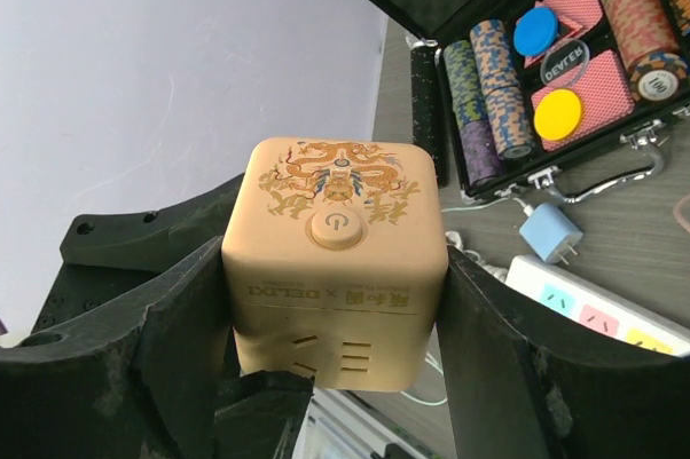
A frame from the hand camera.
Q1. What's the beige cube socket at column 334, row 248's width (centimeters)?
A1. About 5.4 centimeters.

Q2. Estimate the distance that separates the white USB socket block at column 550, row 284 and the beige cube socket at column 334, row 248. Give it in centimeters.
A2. ~39.5 centimeters

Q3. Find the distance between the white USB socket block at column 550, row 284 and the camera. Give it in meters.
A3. Close to 0.458 meters.

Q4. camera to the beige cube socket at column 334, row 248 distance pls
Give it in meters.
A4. Looks like 0.121 meters.

